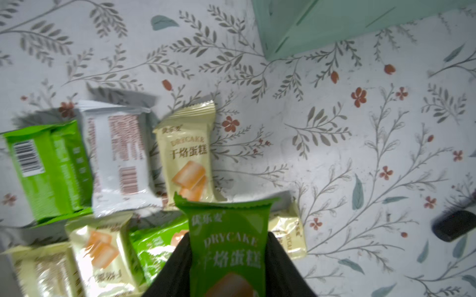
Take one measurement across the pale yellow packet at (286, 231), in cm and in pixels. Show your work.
Physical span ≈ 4.5 cm
Edges: (280, 210), (294, 259)
Apparent span = √((294 − 280)² + (259 − 210)²) = 51 px
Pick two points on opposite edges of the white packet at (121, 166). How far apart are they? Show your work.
Physical span ≈ 8.3 cm
Edges: (112, 104), (128, 209)
Apparent span = √((128 − 112)² + (209 − 104)²) = 106 px
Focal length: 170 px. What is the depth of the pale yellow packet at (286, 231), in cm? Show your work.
Distance from the camera = focal length × physical span / apparent span = 170 × 4.5 / 51 = 15.0 cm
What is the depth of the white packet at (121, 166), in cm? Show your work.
Distance from the camera = focal length × physical span / apparent span = 170 × 8.3 / 106 = 13.3 cm
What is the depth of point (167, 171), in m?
0.136
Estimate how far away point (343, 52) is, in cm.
16.0
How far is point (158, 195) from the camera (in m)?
0.146
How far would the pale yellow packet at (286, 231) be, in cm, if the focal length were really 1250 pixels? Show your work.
Distance from the camera = focal length × physical span / apparent span = 1250 × 4.5 / 51 = 110.3 cm
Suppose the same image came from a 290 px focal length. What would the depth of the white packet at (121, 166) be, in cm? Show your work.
Distance from the camera = focal length × physical span / apparent span = 290 × 8.3 / 106 = 22.7 cm
